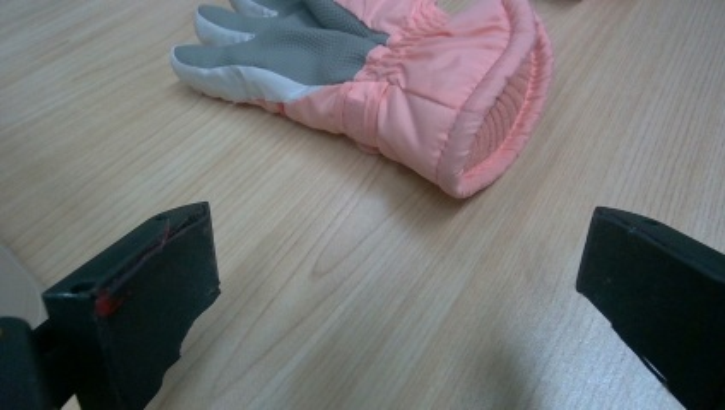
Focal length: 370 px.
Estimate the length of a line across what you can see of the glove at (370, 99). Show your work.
True span ~ 15.9 cm
Edges: (226, 99), (542, 99)
Apparent span = 542 - 226 = 316 px
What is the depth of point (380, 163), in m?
0.170
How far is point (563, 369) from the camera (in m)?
0.111
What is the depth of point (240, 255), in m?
0.147
